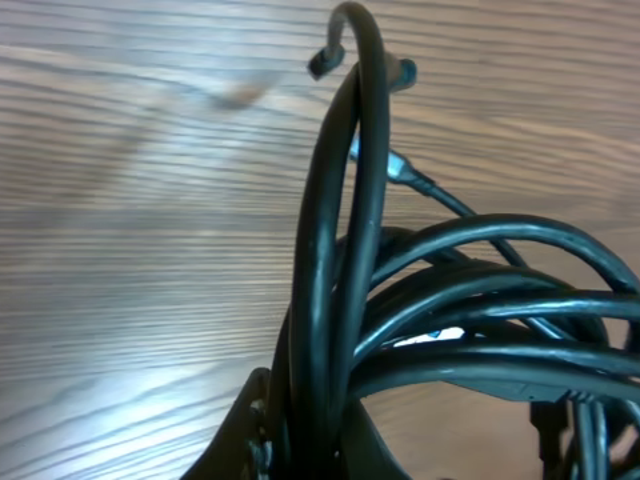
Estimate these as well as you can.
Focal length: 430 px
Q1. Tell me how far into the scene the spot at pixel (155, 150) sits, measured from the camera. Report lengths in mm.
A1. I'd estimate 221 mm.

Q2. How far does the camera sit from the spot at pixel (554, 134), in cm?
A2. Roughly 34 cm from the viewpoint.

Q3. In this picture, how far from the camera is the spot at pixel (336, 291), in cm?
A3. 8 cm from the camera.

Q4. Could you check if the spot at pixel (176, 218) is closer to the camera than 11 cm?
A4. no

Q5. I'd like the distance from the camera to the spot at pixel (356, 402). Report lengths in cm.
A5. About 8 cm.

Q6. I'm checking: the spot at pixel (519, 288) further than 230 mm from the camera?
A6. no

